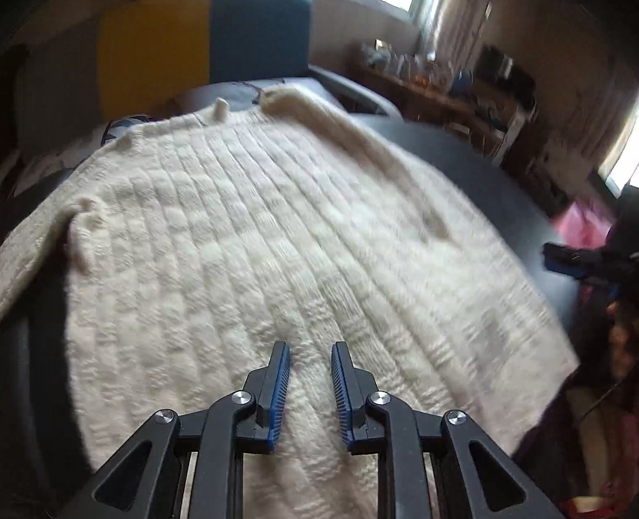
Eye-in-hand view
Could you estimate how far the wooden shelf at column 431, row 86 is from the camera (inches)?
43.2
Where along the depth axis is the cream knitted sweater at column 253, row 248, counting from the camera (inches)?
7.2
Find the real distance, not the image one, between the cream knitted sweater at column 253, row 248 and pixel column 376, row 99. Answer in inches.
27.3
